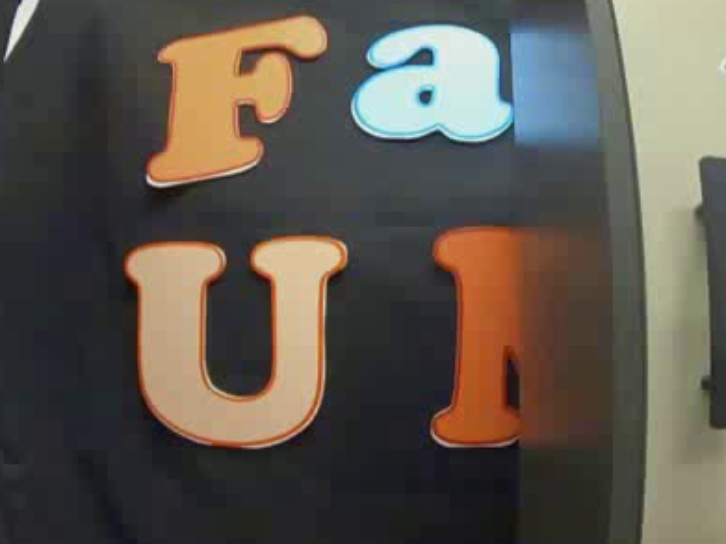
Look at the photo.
Operator: Check whether the distance from the camera to the spot at column 283, row 284 is below 1300 mm. (Y/N)
Robot: Y
Operator: The spot at column 453, row 155 and the spot at column 615, row 355: which is further from the camera?
Robot: spot at column 453, row 155
Operator: How far back from the lens is the spot at column 220, row 357? Use mm. Digits only.
Robot: 777
Operator: From the camera, how far is the spot at column 247, row 305? Use mm. Digits only.
Robot: 784
Operator: How far do you reckon the spot at column 615, row 355 is from the spot at column 543, row 335? Use mm. Digits only.
Robot: 202
Operator: How far does the spot at column 407, row 530 lie from the point of view of this shot? Use mm. Digits only.
Robot: 700
Operator: Please report the distance between the lens and the spot at column 543, row 335. Use mm. Digits only.
Robot: 475
